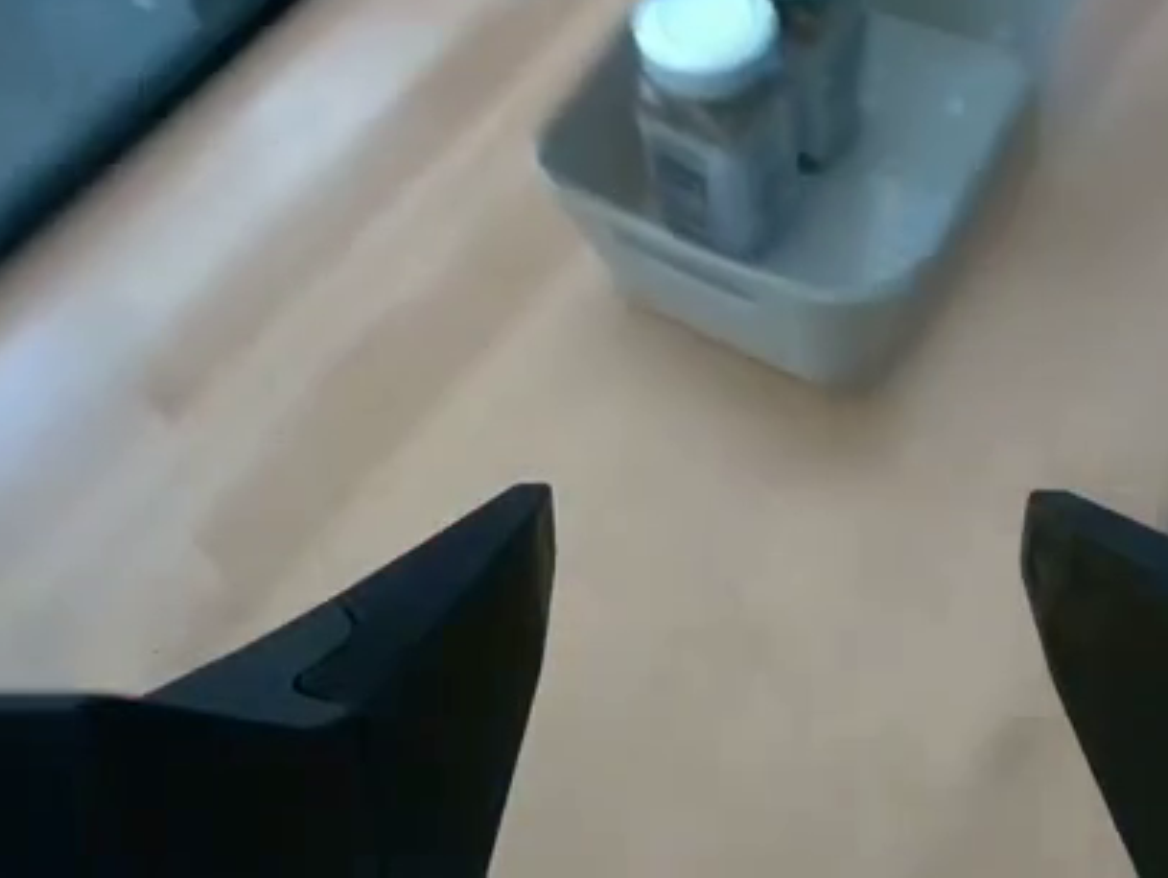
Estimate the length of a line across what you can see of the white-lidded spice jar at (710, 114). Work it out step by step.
True span ≈ 5.3 cm
Edge pixels: (641, 125), (788, 102)
Apparent span = √((788 - 641)² + (125 - 102)²) = 149 px
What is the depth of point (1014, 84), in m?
0.393
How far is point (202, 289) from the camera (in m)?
0.424
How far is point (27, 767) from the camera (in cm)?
3.5
